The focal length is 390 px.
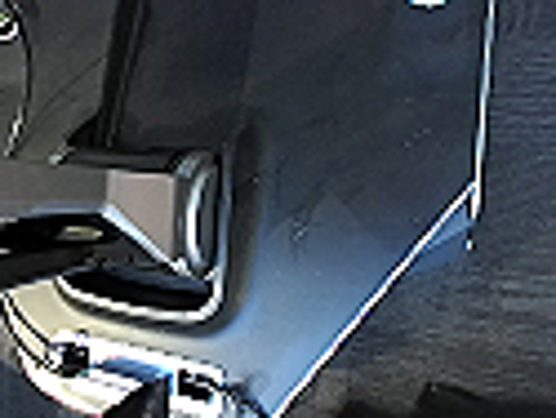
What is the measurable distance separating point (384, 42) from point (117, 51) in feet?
1.08

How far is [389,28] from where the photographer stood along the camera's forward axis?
412 millimetres

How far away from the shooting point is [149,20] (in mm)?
516

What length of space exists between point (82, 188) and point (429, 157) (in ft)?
1.03

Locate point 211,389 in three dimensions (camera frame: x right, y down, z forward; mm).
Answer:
(-71, 190, 402)

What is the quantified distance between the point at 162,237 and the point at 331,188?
18.1 cm

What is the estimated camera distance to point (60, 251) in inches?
9.70

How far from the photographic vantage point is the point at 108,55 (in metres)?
0.48

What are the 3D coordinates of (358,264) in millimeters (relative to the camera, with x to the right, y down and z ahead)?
(77, 55, 393)

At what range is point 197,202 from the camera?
347mm

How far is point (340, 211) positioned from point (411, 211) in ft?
0.22

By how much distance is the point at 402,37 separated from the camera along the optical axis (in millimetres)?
408

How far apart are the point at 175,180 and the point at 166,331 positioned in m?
0.19

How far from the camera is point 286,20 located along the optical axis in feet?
1.42

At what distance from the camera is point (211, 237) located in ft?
1.23

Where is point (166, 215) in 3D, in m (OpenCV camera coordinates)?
(-0.093, 0.006, 0.316)

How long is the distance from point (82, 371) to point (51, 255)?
0.847ft

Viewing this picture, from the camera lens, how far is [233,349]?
40.3cm
